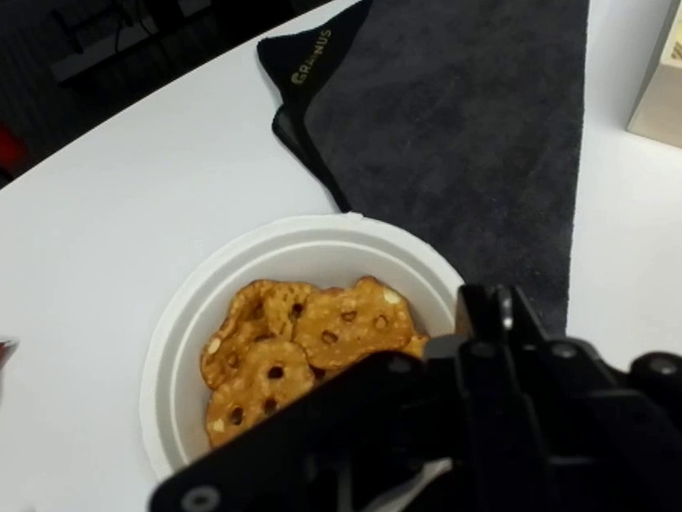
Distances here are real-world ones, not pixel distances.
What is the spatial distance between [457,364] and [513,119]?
272mm

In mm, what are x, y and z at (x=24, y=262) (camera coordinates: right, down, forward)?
(-192, 4, 376)

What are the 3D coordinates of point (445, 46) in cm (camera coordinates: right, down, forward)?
(6.9, -13.8, 39.3)

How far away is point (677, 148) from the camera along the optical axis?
1.144 ft

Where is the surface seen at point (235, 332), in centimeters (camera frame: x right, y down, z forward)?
(-5.2, 3.7, 29.7)

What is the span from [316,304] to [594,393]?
20.0cm

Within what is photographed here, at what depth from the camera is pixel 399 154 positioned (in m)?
0.363

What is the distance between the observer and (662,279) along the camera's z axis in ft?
1.039

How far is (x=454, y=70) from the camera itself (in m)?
0.378

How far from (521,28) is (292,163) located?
0.173m

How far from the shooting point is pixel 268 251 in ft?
0.972

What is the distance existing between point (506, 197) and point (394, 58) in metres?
0.127

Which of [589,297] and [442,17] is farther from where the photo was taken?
[442,17]

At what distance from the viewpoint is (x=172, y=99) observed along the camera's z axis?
1.363 ft

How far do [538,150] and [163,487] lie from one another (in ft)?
1.013

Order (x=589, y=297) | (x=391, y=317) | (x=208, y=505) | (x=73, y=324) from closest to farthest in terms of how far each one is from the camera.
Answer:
(x=208, y=505), (x=391, y=317), (x=589, y=297), (x=73, y=324)

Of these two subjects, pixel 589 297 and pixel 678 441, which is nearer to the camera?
pixel 678 441

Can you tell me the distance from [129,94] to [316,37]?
3.668 ft

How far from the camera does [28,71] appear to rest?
1483 millimetres

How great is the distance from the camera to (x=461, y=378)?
0.377 ft

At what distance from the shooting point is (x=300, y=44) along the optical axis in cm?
41.3

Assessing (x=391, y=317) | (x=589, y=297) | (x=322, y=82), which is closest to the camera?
(x=391, y=317)

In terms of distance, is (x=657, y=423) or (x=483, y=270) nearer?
(x=657, y=423)
